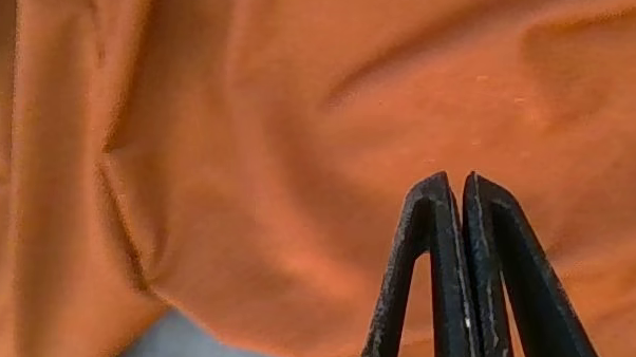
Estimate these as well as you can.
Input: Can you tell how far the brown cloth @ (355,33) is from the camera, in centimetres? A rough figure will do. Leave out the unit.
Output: 28
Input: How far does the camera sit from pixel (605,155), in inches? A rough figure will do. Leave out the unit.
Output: 9
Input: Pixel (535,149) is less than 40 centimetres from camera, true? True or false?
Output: true
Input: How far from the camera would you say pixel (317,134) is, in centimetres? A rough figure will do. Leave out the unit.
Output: 29
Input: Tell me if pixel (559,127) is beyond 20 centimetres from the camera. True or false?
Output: true
